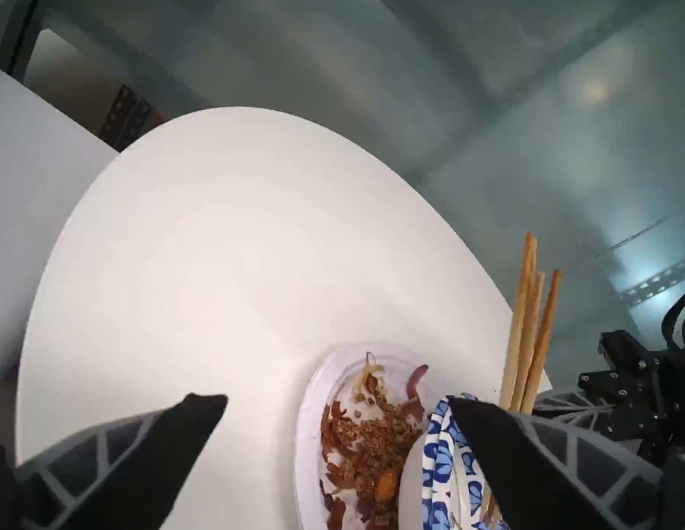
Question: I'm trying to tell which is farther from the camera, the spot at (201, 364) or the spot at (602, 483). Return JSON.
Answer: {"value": "spot at (201, 364)"}

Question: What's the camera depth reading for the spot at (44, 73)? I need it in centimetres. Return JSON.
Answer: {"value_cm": 83.7}

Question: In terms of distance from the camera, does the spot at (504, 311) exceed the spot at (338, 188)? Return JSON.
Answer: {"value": true}

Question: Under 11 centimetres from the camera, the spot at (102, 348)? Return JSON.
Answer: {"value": false}

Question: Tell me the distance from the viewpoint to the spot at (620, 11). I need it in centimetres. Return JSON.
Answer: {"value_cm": 60.6}

